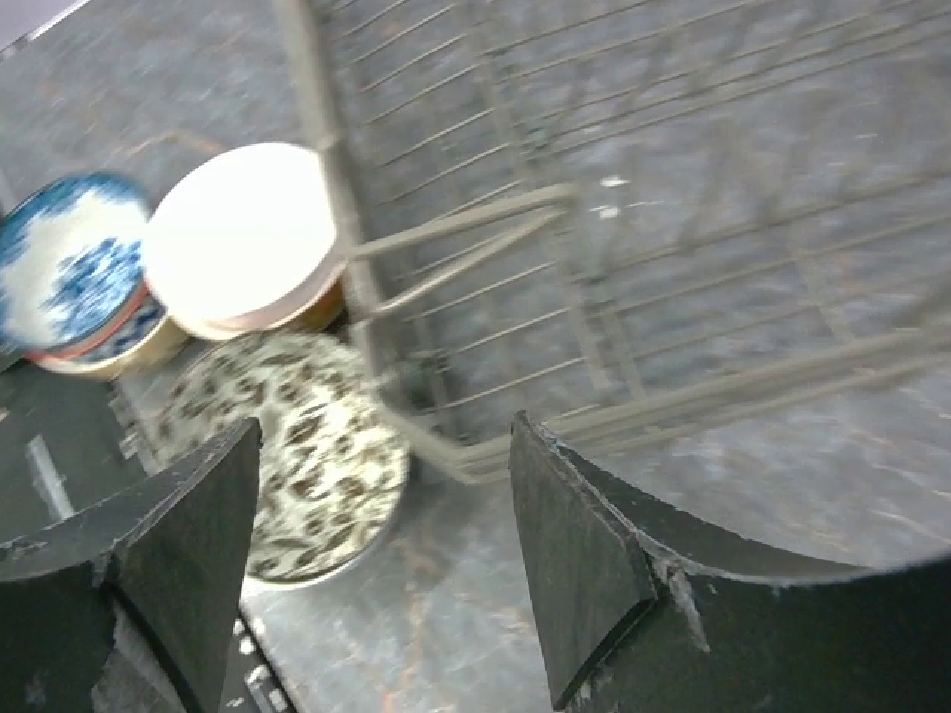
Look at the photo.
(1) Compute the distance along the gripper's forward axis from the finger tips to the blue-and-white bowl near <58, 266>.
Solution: about 22.8cm
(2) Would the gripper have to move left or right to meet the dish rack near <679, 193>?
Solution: right
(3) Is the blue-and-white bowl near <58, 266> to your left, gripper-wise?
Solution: yes
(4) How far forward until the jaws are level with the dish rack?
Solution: about 26.2cm
